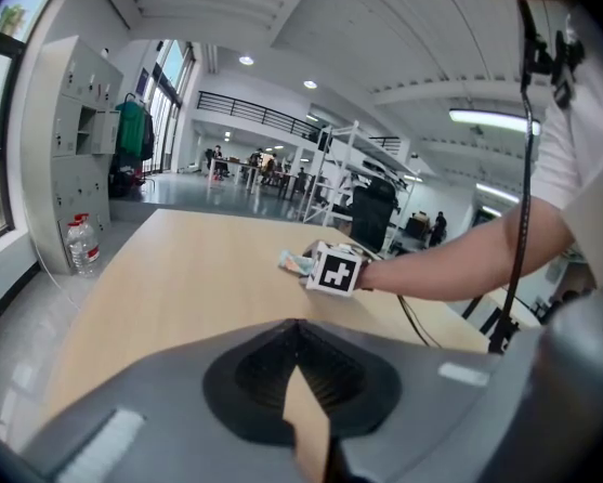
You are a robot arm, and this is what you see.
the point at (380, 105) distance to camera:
2240 mm
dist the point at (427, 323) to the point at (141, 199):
2973 mm
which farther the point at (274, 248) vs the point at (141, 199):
the point at (141, 199)
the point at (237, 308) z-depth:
305 mm
